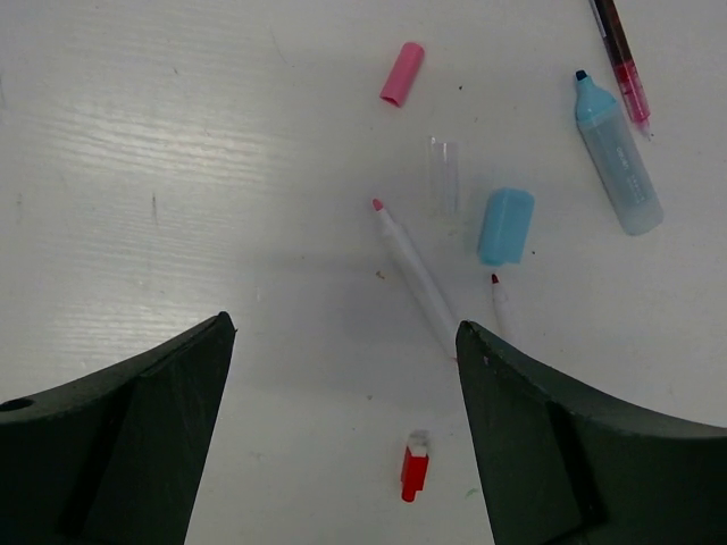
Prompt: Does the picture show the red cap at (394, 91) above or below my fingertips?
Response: above

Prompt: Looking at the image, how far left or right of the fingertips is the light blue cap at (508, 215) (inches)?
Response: right: 3.4 inches

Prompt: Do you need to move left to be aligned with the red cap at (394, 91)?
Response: no

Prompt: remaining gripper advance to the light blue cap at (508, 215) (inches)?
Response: 4.0 inches

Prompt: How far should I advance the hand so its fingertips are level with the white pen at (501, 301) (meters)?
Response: 0.080 meters

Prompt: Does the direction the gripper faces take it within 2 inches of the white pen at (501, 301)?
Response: no

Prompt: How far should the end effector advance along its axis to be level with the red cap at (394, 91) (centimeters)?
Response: 14.1 centimeters

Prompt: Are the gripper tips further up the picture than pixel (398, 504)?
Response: yes

